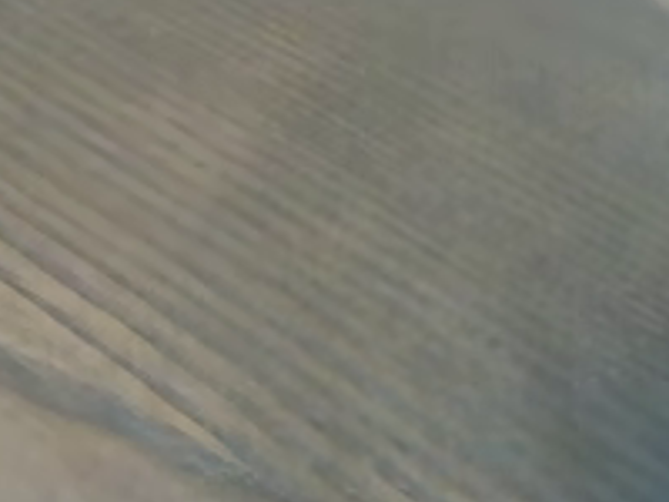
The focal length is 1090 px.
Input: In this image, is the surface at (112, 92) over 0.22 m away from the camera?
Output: yes
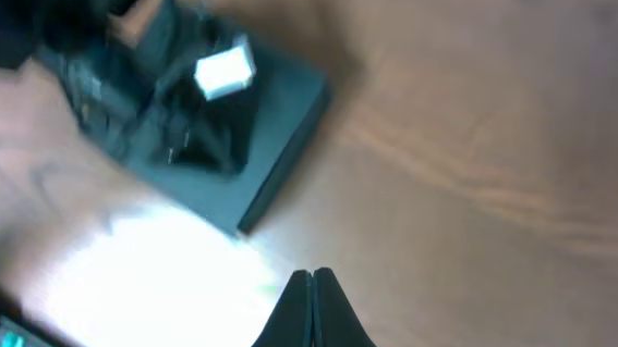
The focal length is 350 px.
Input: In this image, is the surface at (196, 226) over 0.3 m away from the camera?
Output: yes
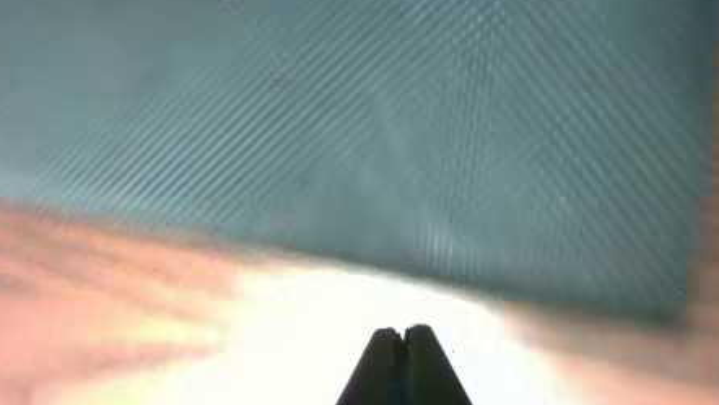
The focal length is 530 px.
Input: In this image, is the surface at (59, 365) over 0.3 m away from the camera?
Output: no
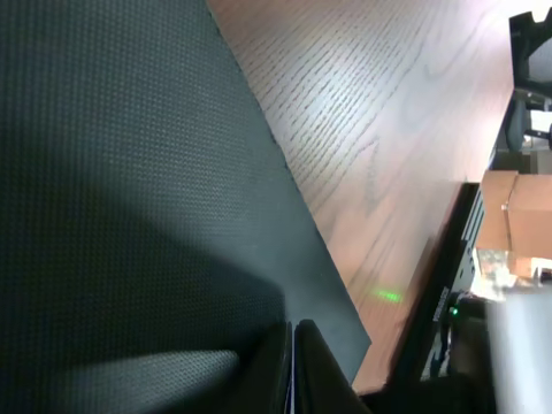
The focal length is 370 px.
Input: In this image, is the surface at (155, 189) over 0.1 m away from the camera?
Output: no
